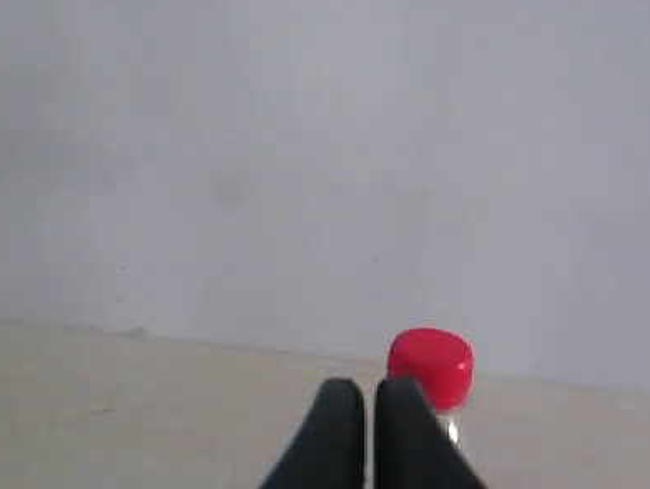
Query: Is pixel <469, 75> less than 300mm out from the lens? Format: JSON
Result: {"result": false}
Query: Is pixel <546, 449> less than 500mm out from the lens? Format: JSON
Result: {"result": false}
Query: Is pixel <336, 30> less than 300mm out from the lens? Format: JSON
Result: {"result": false}
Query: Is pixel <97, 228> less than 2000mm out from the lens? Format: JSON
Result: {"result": true}
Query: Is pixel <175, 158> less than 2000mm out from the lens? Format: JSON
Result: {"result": true}
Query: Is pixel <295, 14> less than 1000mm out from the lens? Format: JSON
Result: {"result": true}
